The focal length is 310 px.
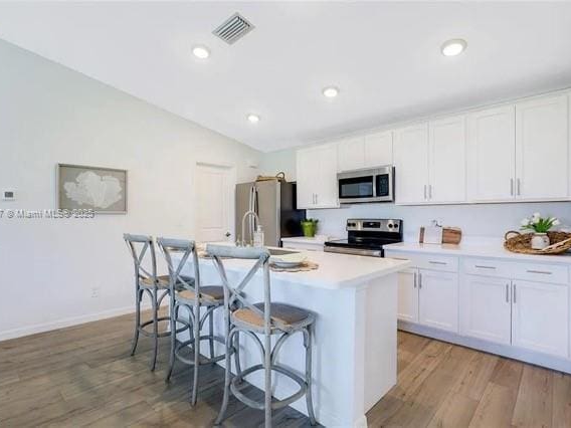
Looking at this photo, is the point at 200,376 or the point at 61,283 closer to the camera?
the point at 200,376

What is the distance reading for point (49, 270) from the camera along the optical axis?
3332mm

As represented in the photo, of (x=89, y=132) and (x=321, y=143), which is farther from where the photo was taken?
(x=321, y=143)

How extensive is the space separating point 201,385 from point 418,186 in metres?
2.86

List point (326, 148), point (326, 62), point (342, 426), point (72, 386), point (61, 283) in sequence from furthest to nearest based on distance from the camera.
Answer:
point (326, 148), point (61, 283), point (326, 62), point (72, 386), point (342, 426)

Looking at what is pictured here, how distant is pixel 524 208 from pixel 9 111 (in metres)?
5.23

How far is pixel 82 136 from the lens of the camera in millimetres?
3540

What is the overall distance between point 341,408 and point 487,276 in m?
1.84

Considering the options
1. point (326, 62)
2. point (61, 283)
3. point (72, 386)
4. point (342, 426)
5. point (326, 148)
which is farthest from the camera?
point (326, 148)

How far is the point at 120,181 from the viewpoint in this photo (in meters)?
3.81

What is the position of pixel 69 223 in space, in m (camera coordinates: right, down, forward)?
(-2.48, 0.11, 3.46)

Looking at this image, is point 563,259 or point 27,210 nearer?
point 563,259

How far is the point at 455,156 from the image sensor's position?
3.18 metres

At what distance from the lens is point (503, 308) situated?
2678mm

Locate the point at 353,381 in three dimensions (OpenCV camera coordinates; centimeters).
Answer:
(36, 90, 168)

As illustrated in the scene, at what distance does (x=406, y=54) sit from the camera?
2.58 metres

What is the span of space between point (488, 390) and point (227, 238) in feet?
12.7

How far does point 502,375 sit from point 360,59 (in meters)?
2.80

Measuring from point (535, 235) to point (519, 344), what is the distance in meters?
0.92

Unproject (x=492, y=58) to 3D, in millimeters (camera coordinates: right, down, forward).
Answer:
(1648, -1242, 2520)

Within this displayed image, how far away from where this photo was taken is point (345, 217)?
14.6ft

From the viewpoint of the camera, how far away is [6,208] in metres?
3.06

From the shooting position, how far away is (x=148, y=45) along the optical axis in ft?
9.44
